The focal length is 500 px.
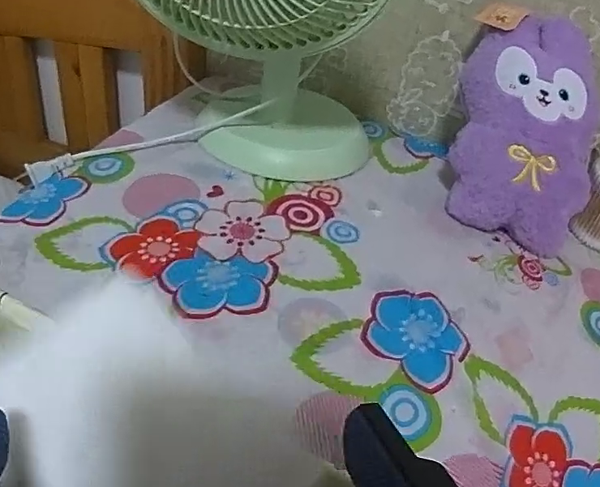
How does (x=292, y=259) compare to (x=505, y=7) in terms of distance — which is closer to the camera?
(x=292, y=259)

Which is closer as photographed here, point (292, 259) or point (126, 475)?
point (126, 475)

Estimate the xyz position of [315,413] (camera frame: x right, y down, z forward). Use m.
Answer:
(0.011, 0.093, 0.265)

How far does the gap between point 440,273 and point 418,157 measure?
17.8 centimetres

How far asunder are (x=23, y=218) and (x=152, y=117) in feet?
0.637

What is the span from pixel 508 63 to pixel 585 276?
199 mm

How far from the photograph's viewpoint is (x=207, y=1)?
12.44 inches

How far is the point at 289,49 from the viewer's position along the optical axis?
0.358 m

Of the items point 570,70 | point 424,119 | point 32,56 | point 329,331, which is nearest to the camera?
point 329,331

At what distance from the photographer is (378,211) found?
0.425 m

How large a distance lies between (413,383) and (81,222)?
264 millimetres

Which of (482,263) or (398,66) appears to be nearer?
(482,263)

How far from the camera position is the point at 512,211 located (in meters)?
0.408

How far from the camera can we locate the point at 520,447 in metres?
0.269

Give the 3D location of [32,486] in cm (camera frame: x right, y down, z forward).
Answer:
(-7.6, 7.3, 12.0)

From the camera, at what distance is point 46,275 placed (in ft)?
1.002

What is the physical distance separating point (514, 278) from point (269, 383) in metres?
0.235

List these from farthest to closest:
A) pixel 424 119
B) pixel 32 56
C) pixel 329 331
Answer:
pixel 32 56 → pixel 424 119 → pixel 329 331

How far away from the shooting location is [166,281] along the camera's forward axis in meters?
0.320

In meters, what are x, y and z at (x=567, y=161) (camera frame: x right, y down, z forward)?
(0.238, -0.072, 0.389)

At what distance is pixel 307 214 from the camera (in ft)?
1.326

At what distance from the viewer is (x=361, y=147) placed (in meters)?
0.476

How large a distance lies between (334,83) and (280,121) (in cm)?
13.0
